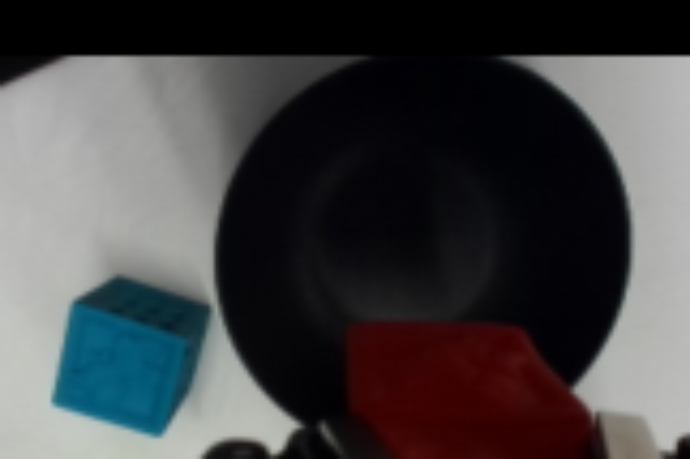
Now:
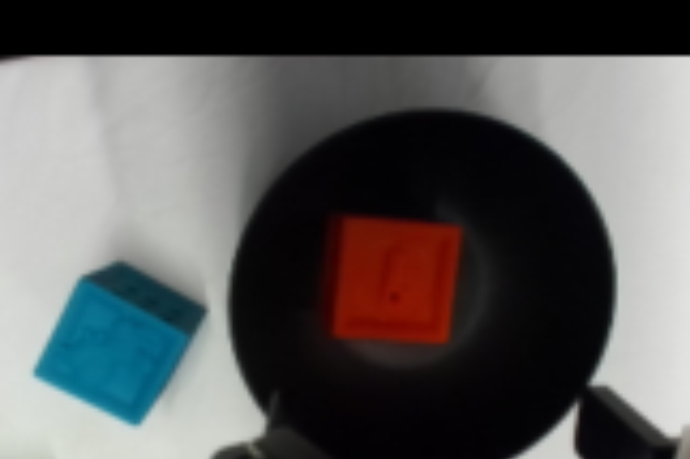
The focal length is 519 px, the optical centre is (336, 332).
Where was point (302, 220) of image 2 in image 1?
[282, 198]
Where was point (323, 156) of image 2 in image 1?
[283, 126]
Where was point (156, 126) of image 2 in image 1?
[120, 133]
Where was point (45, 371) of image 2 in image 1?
[62, 398]
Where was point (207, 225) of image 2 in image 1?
[192, 223]
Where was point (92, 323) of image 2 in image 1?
[94, 345]
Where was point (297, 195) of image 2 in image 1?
[268, 173]
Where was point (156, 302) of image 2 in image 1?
[156, 311]
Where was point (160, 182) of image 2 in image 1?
[137, 189]
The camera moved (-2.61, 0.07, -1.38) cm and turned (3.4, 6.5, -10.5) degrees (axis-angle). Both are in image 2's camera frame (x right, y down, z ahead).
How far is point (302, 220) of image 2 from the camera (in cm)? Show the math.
In image 1: (282, 198)
Lens distortion: small
With the camera's turn undone = (282, 198) rotated by (-3.4, -6.5, 10.5) degrees = (246, 215)
Shift in x = 246 - 302 = -56 px
Pixels from centre = 246 - 336 = -90 px
Depth = (focal length * move right - pixels from centre * move ahead) / shift = (519 * (-2.61) - (-90) * (-1.38)) / (-56) = (-1354.59 - 124.2) / (-56) = -1478.79 / (-56) = 26.4 cm
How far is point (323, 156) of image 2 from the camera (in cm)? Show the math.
In image 1: (283, 126)
Lens distortion: small
With the camera's turn undone = (283, 126) rotated by (-3.4, -6.5, 10.5) degrees = (260, 147)
Shift in x = 260 - 323 = -63 px
Pixels from centre = 260 - 336 = -76 px
Depth = (focal length * move right - pixels from centre * move ahead) / shift = (519 * (-2.61) - (-76) * (-1.38)) / (-63) = (-1354.59 - 104.88) / (-63) = -1459.47 / (-63) = 23.2 cm
